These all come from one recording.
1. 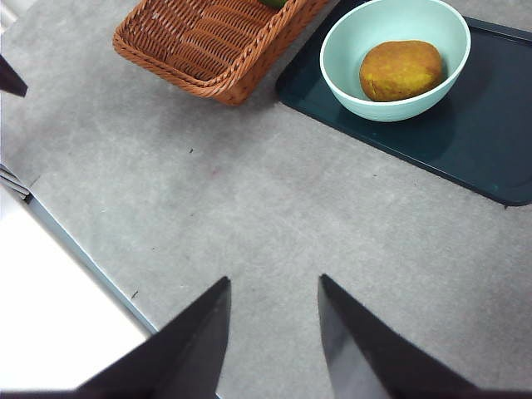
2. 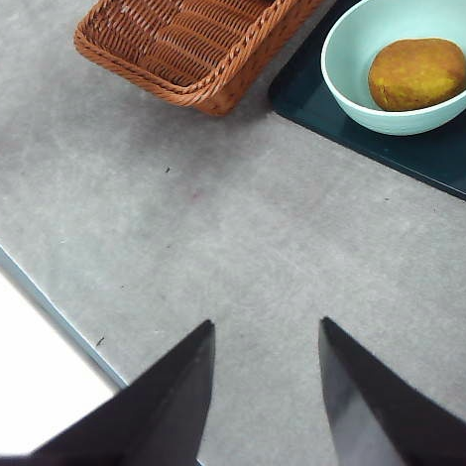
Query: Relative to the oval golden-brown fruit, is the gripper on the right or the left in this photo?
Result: left
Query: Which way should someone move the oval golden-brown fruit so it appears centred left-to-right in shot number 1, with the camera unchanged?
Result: left
